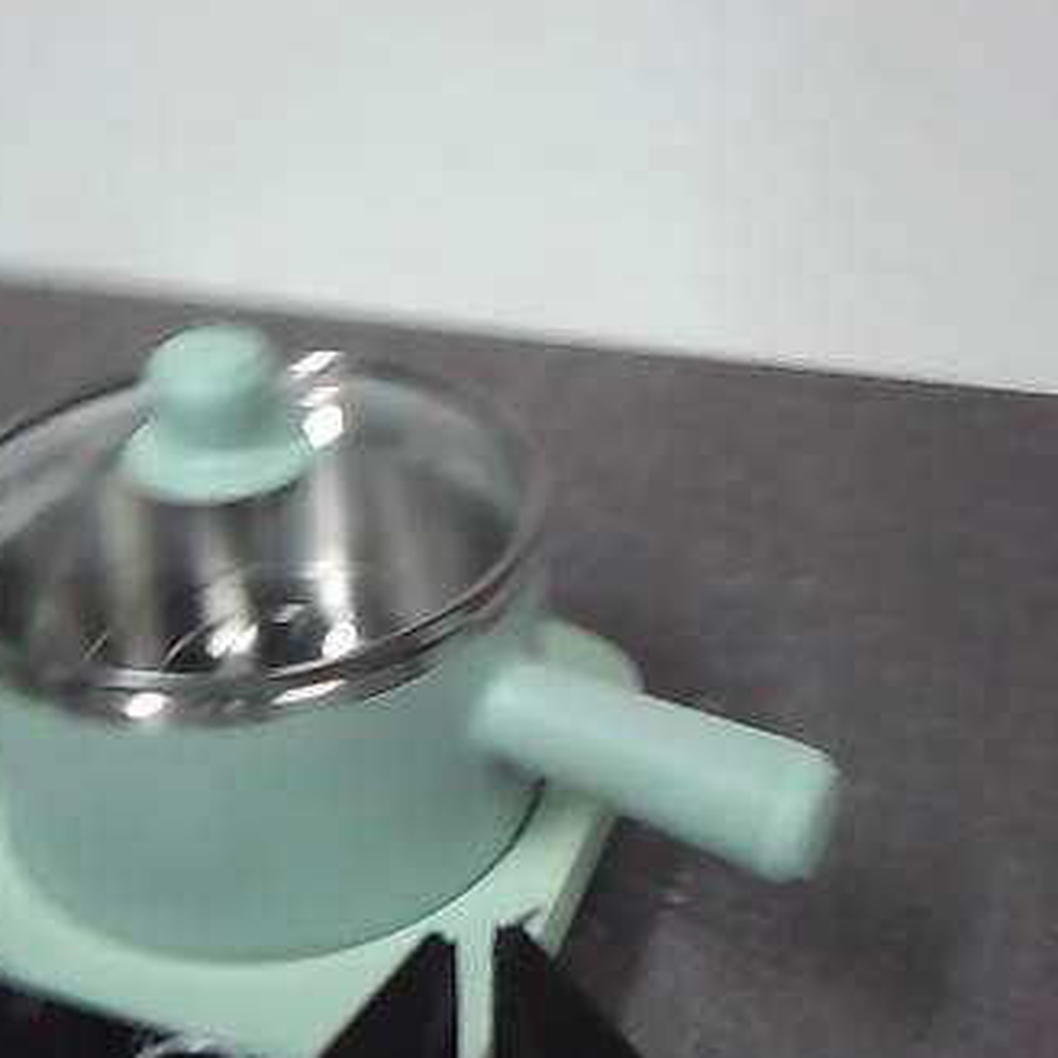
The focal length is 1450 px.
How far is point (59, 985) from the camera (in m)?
0.363
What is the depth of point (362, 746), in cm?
33.1
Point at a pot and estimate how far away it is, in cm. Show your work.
Position in the image: (230, 588)
Edges: (173, 950), (306, 355)
Size in the image = √((306 − 173)² + (950 − 355)²) = 610 px
True size ≈ 16.8 cm
Distance from the camera = focal length × true size / size in the image = 1450 × 16.8 / 610 = 39.9 cm
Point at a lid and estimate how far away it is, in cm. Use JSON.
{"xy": [143, 537], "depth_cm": 42.0}
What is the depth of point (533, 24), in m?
0.707
